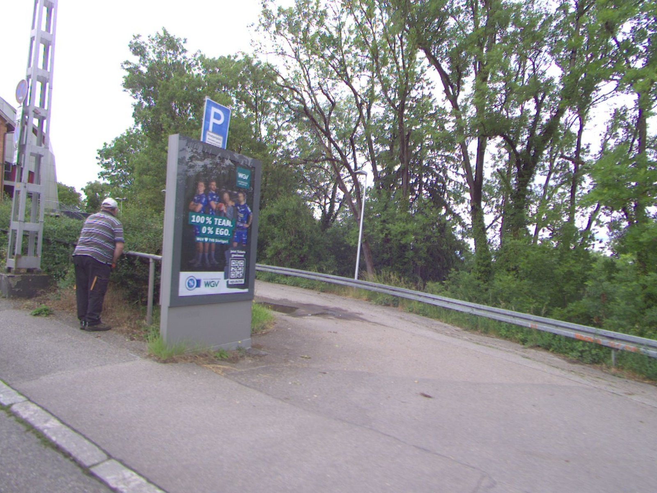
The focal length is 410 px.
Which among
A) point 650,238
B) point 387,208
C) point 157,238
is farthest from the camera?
point 387,208

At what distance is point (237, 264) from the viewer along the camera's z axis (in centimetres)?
547

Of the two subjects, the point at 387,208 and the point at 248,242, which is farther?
the point at 387,208

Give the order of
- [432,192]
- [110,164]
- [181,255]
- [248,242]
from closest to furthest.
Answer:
[181,255], [248,242], [432,192], [110,164]

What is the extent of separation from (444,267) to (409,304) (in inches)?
1105

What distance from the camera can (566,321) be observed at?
34.8 feet

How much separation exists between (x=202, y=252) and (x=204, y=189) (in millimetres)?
731

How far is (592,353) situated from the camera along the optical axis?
27.0 ft

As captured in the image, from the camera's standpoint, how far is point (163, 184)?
3817 centimetres

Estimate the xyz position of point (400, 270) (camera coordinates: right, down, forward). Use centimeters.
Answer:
(431, 135, 2393)

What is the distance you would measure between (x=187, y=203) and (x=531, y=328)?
8.89 meters

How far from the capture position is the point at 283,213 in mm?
22653

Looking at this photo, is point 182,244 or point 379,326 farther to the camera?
point 379,326

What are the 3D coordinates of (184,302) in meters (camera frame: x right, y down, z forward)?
(-1.65, 0.62, 4.74)

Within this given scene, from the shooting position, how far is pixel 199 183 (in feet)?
16.1

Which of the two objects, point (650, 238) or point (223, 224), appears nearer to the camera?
point (223, 224)

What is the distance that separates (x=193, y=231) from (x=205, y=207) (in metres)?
0.34

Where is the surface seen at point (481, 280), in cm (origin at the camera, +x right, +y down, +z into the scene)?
(737, 158, 1912)

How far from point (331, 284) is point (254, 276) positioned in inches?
489

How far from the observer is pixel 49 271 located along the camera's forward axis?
7490mm

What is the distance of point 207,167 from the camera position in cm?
496

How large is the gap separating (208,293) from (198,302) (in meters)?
0.16

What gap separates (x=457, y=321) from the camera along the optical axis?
40.4ft
